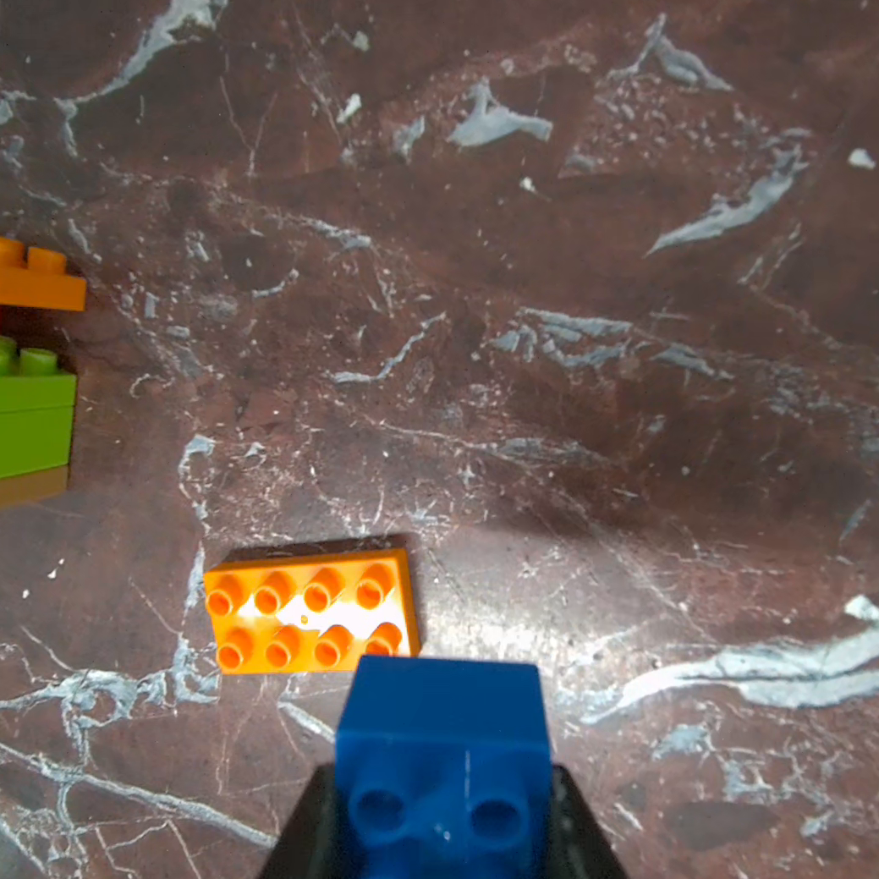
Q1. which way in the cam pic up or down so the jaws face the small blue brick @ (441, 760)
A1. up

